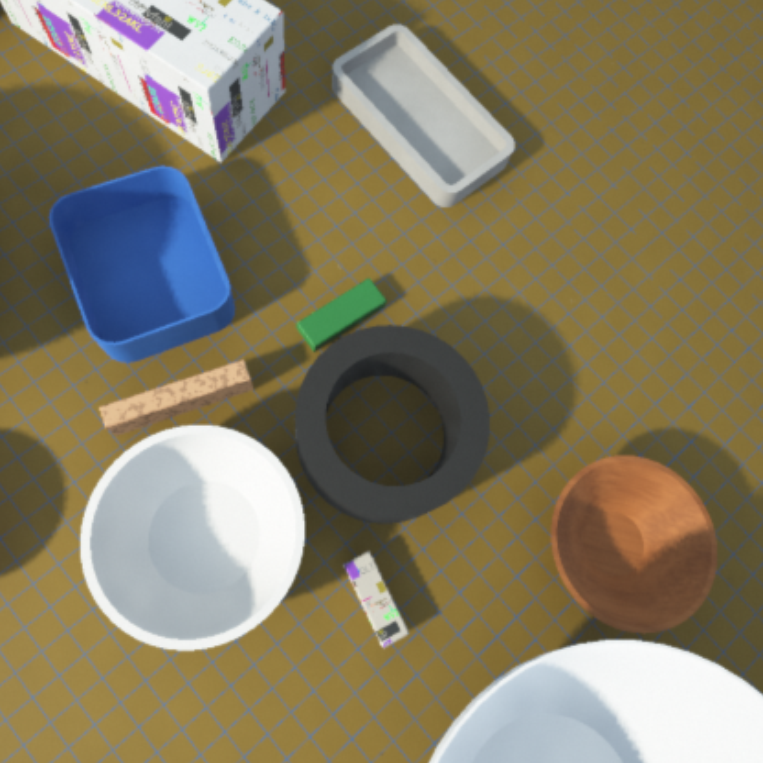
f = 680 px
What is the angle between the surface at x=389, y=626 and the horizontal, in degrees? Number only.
0

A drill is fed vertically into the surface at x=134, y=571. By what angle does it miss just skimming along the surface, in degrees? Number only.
46

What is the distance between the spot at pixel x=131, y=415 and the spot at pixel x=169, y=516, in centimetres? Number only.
6.2

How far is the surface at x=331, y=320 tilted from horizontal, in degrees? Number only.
1

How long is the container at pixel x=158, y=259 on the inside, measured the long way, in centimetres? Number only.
9.9

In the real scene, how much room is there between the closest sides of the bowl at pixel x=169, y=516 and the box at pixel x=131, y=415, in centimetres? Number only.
1.9

